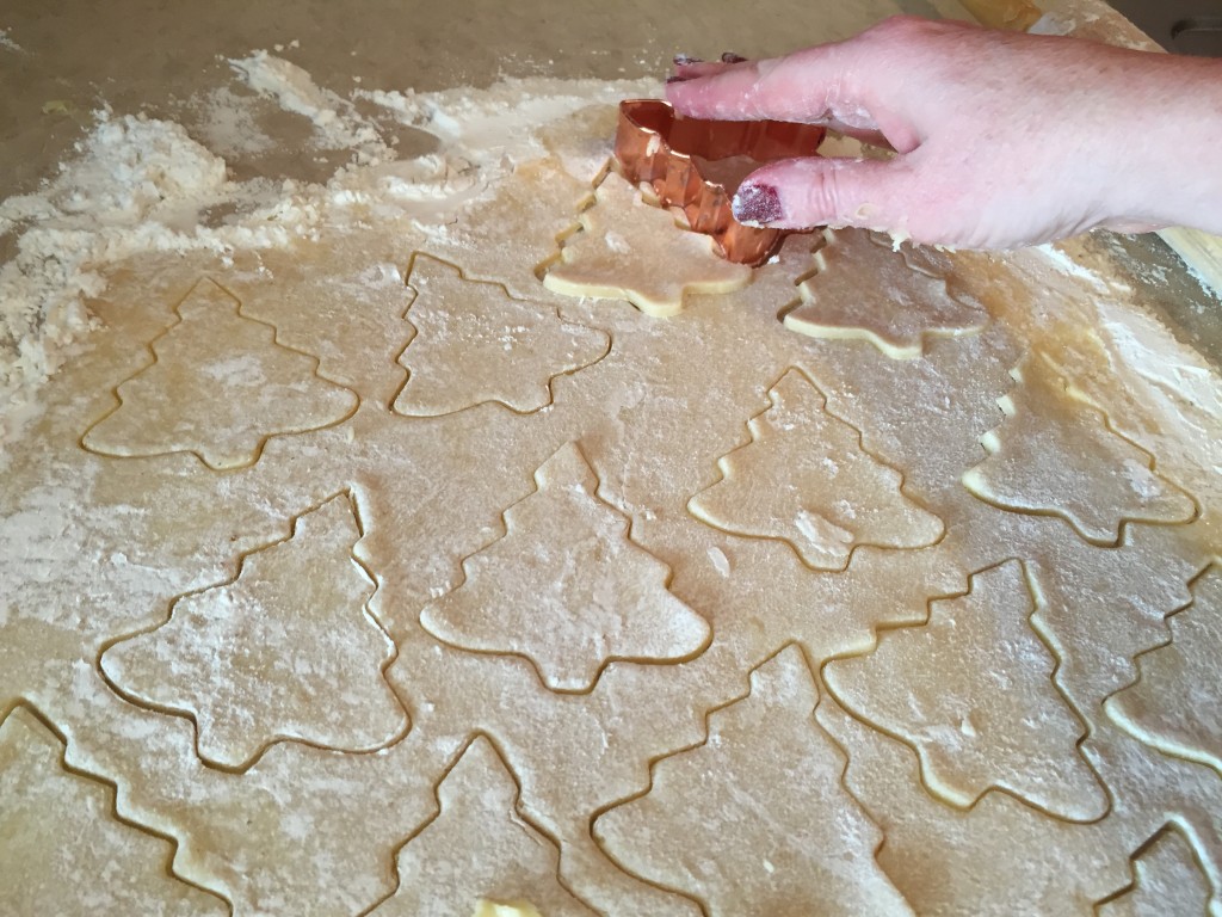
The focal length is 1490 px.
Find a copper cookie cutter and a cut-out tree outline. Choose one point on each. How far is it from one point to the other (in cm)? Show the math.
Copper cookie cutter: at (683, 180), depth ≈ 44.6 cm
Cut-out tree outline: at (217, 388), depth ≈ 39.2 cm
Difference in the image plane ≈ 14.1 cm
Depth difference = 44.6 - 39.2 = 5.4 cm
Total distance = √(difference in the image plane² + depth difference²) = √(14.1² + 5.4²) = 15.1 cm
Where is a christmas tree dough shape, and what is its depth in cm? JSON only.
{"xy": [272, 651], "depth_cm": 35.0}
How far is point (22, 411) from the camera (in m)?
0.379
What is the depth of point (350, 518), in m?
0.373
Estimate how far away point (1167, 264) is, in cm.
49.1
